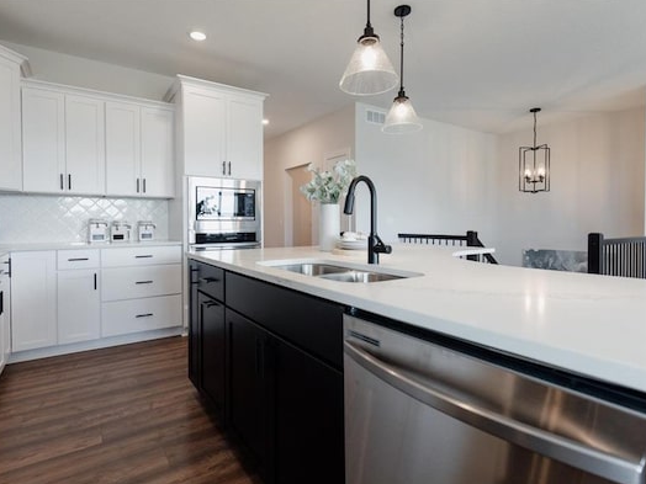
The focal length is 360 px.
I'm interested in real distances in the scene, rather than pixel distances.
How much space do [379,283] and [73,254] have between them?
2.90 m

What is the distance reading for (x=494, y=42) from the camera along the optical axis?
10.8 ft

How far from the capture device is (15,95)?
2.80 m

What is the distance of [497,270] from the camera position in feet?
4.61

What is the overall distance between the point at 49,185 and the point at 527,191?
6586 millimetres

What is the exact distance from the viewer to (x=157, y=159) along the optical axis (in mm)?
3589

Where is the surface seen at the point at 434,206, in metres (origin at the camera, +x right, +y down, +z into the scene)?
(1.75, -0.57, 5.82)

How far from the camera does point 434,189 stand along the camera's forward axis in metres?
5.81

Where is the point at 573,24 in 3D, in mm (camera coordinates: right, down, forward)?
(2021, -1766, 3022)

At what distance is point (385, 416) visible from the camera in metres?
0.85

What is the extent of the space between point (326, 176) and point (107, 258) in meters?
2.17

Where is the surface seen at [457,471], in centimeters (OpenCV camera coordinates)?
(25, 43, 69)

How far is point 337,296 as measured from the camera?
99 centimetres

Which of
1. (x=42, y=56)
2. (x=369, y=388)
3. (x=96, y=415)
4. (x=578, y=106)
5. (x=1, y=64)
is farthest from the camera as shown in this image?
(x=578, y=106)

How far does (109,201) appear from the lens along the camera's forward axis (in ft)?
11.7

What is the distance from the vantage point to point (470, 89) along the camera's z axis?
4.42 m

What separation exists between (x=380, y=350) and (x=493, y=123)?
20.2 feet

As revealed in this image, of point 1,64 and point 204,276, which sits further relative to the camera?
point 1,64

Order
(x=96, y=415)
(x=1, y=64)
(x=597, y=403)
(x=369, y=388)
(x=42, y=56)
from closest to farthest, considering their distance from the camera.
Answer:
(x=597, y=403) < (x=369, y=388) < (x=96, y=415) < (x=1, y=64) < (x=42, y=56)

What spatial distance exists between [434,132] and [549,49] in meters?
2.36

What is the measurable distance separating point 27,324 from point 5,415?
39.7 inches

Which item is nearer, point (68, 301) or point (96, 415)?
point (96, 415)

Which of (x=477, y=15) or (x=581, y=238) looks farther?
(x=581, y=238)
